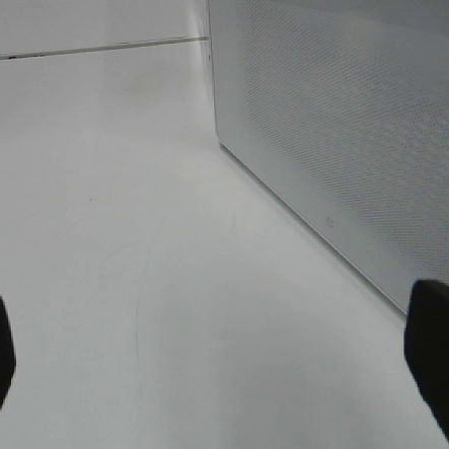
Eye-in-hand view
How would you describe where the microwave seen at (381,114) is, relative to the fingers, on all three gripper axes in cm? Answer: 11.2 cm right, 2.3 cm up, 22.0 cm forward
